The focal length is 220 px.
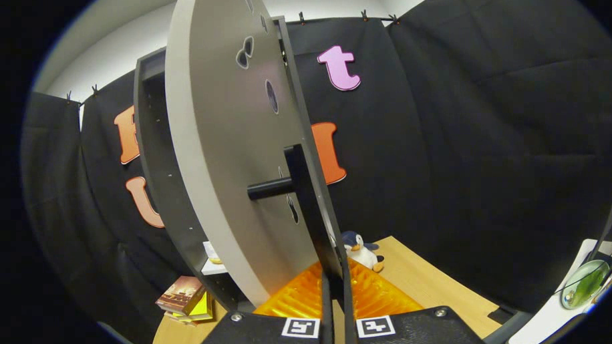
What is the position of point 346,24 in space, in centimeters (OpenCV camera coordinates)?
(17.3, -87.9, 87.4)

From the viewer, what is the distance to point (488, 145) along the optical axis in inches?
28.73

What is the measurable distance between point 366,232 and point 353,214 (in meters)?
0.142

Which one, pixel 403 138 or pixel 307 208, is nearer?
pixel 307 208

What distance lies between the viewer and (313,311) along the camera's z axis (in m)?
0.075

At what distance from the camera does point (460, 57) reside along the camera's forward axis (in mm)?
684

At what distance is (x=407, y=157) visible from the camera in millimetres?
1004

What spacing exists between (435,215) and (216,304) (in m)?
1.230

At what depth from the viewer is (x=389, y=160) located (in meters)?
0.993

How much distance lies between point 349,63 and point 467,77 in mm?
572

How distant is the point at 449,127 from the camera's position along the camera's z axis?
90.0 centimetres

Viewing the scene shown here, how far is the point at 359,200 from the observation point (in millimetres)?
997

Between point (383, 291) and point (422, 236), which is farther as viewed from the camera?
point (422, 236)

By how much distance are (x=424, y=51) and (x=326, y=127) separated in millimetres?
717

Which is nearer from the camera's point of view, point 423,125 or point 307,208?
point 307,208

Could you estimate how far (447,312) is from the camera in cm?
5.2

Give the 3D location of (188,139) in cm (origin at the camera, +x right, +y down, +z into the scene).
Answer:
(-4.8, -1.4, 7.8)
